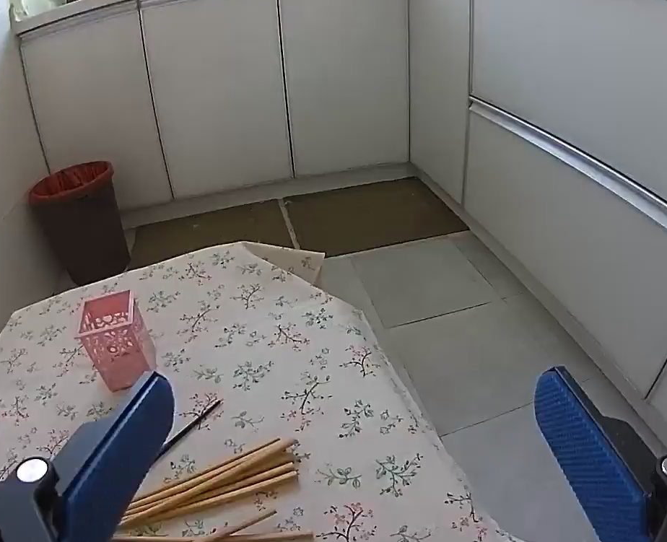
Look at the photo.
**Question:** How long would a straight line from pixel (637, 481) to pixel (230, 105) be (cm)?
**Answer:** Just about 134.8 cm.

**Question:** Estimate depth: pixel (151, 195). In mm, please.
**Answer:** The camera is 1346 mm from pixel (151, 195).

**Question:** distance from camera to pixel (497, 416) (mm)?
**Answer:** Around 740 mm.

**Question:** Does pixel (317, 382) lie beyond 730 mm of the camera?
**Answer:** no

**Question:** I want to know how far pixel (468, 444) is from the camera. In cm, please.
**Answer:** Estimated at 69.8 cm.

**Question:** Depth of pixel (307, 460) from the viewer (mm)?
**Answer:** Estimated at 427 mm.

